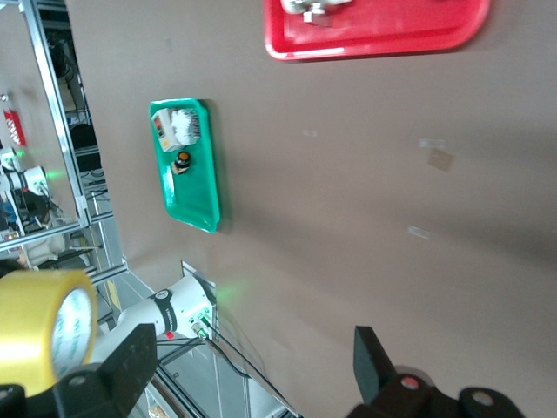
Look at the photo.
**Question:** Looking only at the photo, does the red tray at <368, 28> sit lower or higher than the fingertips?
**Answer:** higher

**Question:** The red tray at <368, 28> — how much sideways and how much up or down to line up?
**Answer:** right: 5.3 inches; up: 10.8 inches

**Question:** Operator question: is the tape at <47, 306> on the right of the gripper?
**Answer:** no

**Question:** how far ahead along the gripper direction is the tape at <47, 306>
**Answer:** approx. 4.2 inches

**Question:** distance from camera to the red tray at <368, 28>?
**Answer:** approx. 18.0 inches

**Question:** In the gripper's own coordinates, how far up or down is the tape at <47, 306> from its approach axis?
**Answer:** down: 1.2 inches

